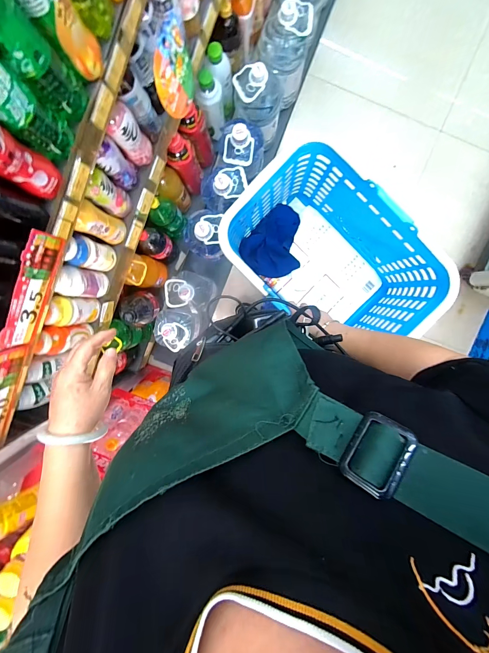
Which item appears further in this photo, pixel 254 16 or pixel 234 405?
pixel 254 16

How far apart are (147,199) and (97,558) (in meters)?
0.753

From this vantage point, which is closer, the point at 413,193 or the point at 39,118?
the point at 39,118

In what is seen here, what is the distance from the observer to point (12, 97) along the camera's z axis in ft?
1.105

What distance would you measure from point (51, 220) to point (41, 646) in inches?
20.08

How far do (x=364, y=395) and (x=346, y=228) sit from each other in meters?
0.652

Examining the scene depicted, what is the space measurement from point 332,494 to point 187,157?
897 millimetres

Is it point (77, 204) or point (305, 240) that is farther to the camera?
point (305, 240)

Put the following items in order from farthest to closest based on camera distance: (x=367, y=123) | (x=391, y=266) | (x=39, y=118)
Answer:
(x=367, y=123), (x=391, y=266), (x=39, y=118)

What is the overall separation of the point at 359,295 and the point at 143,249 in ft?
2.114

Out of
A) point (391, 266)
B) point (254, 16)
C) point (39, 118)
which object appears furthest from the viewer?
point (254, 16)

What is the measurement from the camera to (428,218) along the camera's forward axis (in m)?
1.200

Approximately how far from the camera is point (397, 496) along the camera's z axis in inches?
5.69

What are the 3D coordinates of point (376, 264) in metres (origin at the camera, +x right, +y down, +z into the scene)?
(0.339, -0.159, 0.736)

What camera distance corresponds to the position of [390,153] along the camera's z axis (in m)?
1.181

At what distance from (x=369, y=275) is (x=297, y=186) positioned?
294mm

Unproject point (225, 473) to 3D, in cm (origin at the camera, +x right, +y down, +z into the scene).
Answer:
(-1.2, 9.5, 18.5)

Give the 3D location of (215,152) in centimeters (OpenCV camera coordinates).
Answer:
(-10.2, -60.7, 100.5)

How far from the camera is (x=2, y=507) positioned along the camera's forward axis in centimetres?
52.1

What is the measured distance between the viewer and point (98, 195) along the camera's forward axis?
595mm

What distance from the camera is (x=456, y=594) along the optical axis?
0.379ft

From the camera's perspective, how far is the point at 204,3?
675mm

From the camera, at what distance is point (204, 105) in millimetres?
842
